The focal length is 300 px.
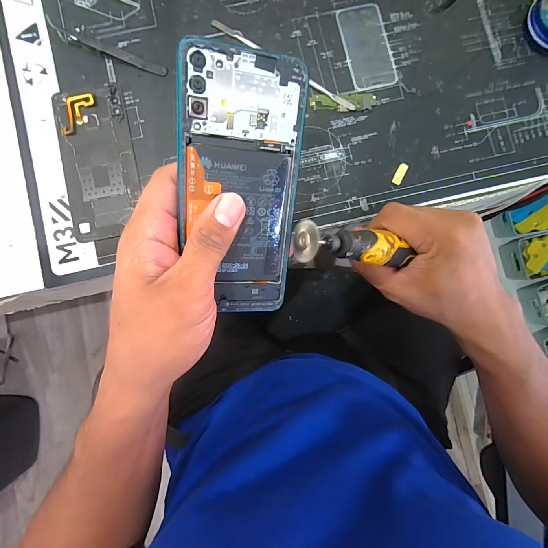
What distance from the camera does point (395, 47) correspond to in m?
0.309

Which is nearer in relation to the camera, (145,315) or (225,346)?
(145,315)

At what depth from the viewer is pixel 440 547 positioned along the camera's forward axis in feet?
0.530

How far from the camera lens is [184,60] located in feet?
0.505

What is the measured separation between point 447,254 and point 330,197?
0.124 meters

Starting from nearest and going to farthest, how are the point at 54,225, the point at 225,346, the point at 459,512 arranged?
the point at 459,512 < the point at 54,225 < the point at 225,346

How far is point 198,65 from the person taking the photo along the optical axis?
6.19 inches

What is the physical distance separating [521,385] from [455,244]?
0.458ft

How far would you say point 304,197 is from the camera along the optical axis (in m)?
0.294

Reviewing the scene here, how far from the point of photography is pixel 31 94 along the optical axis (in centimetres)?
29.6

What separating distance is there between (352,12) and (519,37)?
0.582 ft

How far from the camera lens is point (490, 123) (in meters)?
0.305

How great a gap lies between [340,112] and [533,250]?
68.3 centimetres

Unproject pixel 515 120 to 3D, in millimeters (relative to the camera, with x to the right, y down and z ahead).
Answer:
(248, -157, 305)

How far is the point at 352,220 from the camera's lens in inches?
11.62

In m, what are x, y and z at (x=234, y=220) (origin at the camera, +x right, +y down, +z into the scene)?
(-0.024, -0.032, 0.177)

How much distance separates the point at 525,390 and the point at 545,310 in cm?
67.7

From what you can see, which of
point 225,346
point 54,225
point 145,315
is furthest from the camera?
point 225,346

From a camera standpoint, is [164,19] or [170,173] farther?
[164,19]

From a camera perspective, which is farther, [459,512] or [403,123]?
[403,123]

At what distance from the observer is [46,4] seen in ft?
0.997

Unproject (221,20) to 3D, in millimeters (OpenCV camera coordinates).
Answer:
(-53, -260, 306)

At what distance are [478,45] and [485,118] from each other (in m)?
0.079
